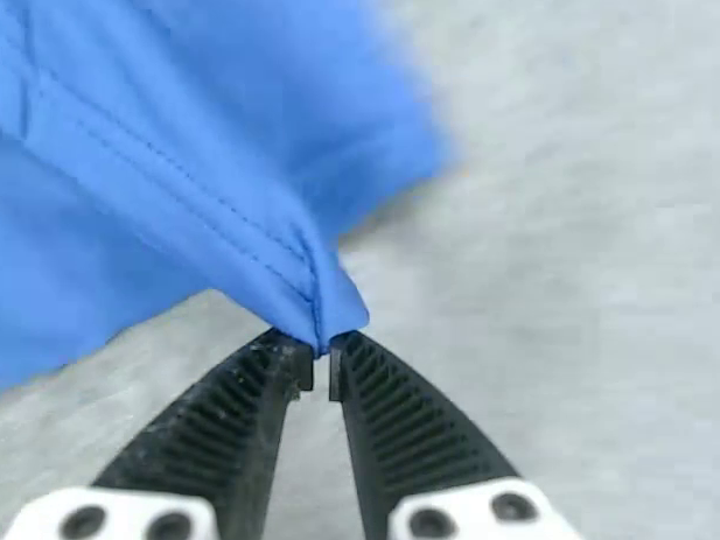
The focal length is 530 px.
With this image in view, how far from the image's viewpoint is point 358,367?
0.120 m

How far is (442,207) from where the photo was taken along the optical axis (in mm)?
250

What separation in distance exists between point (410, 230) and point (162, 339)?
119 mm

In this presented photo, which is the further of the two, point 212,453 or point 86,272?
point 86,272

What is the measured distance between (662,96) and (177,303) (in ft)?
0.847

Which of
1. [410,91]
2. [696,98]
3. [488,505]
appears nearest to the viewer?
[488,505]

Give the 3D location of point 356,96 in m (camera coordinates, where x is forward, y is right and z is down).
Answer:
(0.216, -0.001, -0.071)

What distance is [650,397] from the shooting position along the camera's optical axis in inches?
12.41

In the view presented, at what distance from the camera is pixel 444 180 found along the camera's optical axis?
0.247m

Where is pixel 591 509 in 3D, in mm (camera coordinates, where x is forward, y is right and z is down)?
(320, 137, 142)

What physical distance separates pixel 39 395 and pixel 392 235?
16.2 cm

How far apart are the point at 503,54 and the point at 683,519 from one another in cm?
31.4

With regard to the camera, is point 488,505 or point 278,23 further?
point 278,23

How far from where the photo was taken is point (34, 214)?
0.190 m

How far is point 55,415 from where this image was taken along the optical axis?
0.706 ft

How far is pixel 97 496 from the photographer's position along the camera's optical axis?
74 mm

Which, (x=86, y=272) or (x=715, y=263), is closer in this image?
(x=86, y=272)

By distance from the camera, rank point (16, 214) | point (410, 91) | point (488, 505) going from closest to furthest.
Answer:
point (488, 505) → point (16, 214) → point (410, 91)

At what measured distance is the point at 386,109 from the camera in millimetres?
224

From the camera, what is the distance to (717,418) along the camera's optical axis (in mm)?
337

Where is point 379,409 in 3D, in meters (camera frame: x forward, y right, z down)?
(0.104, 0.004, 0.027)

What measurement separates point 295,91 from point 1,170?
111mm

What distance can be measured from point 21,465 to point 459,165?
227mm
